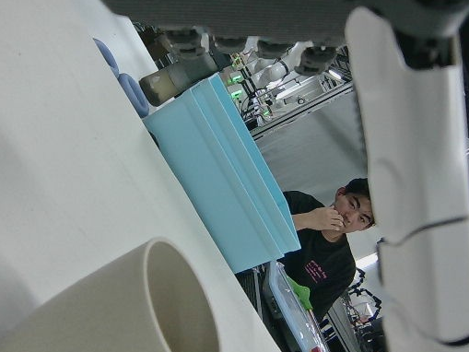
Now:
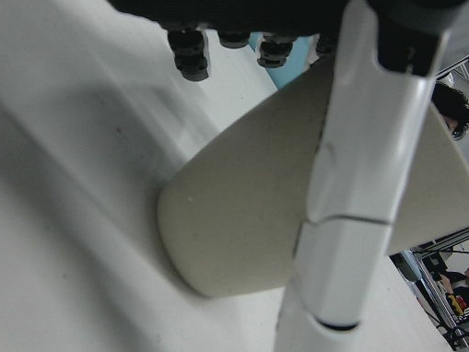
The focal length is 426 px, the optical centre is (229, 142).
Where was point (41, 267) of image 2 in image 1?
out of view
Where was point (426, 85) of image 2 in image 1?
on the gripper
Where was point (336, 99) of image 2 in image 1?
moved
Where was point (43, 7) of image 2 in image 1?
out of view
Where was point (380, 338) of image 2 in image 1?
out of view
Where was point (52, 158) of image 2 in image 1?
out of view
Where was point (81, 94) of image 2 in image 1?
out of view
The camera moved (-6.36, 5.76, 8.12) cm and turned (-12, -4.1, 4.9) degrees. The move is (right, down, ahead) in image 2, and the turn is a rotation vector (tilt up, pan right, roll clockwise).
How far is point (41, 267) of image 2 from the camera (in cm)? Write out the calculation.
Match in image 1: out of view, so can't triangulate
Depth by eye ≈ 11.3 cm
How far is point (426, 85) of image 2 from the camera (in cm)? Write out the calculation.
Match in image 1: it moves with the camera, so can't triangulate
Depth by eye ≈ 7.4 cm
